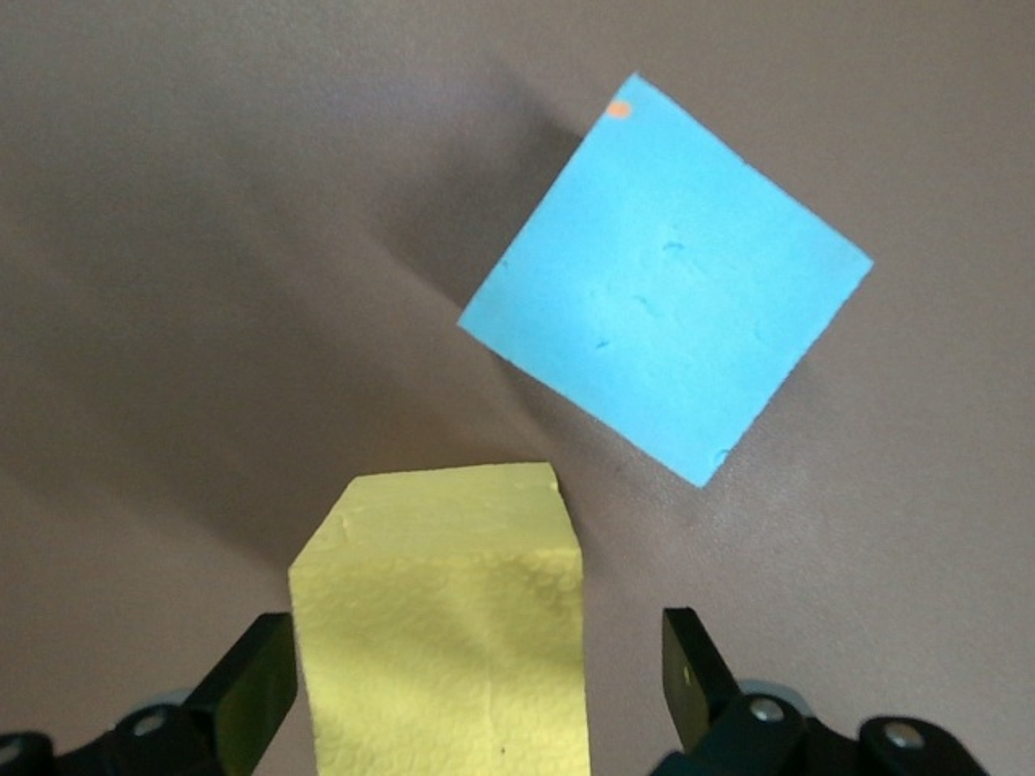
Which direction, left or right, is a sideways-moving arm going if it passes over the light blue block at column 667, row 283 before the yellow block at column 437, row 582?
Left.
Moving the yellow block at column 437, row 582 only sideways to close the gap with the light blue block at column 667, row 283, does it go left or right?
Right.
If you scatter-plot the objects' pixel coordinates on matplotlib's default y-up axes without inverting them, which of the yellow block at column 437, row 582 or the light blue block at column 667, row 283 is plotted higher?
The yellow block.
